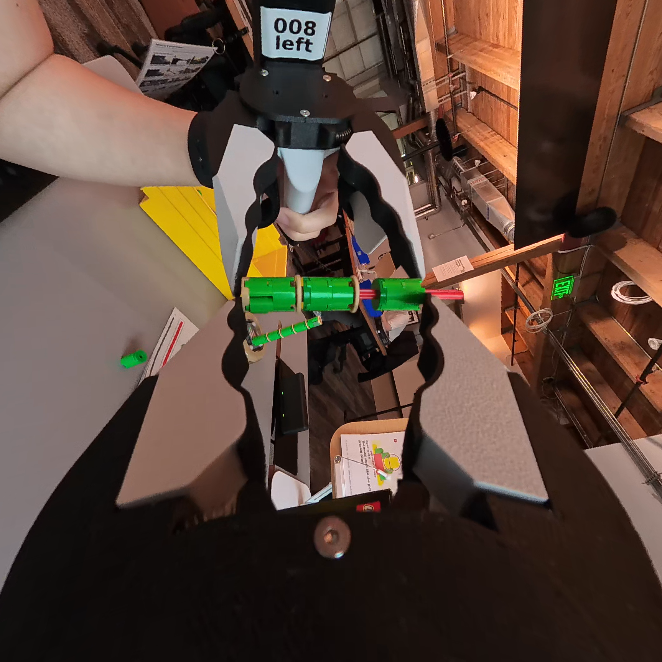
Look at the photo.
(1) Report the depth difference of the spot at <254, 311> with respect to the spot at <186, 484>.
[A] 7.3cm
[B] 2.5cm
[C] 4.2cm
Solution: A
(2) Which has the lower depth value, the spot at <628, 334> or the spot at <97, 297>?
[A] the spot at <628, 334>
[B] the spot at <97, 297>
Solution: B
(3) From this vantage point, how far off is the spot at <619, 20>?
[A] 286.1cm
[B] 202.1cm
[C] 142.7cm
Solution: B
